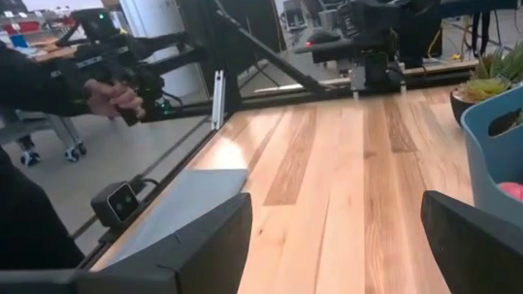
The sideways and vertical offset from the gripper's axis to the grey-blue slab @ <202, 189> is 0.164 metres left and 0.160 metres down.
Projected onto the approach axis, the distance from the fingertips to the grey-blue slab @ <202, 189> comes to 0.311 metres.
